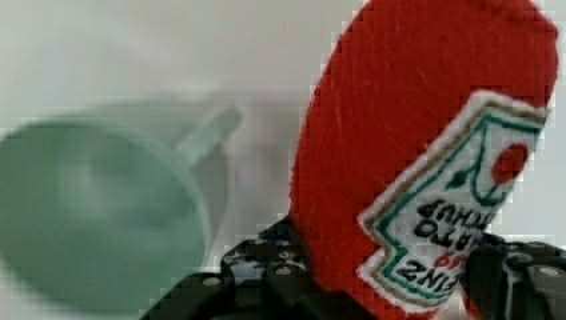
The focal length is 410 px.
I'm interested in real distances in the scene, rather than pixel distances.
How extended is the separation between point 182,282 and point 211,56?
0.17 metres

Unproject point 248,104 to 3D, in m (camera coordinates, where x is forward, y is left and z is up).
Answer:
(0.242, 0.024, 0.030)

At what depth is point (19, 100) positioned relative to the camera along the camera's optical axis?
23.6cm

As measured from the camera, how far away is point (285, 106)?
24.2 centimetres

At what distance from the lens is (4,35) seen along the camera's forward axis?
0.782 ft

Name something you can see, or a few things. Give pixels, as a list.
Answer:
- ketchup (414, 134)

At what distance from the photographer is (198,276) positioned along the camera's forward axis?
0.11 m

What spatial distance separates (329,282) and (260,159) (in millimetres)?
124

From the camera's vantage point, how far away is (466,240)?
119 mm

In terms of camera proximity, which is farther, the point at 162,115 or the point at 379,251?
the point at 162,115

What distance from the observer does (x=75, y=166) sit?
0.24 meters

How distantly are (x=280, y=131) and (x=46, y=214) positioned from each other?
14.1cm

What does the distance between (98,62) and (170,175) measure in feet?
0.26

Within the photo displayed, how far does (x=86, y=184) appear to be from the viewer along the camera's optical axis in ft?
0.80

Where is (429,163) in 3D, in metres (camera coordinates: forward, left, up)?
(0.103, -0.035, -0.002)

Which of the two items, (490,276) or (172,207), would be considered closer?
(490,276)

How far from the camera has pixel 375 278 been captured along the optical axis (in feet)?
0.41
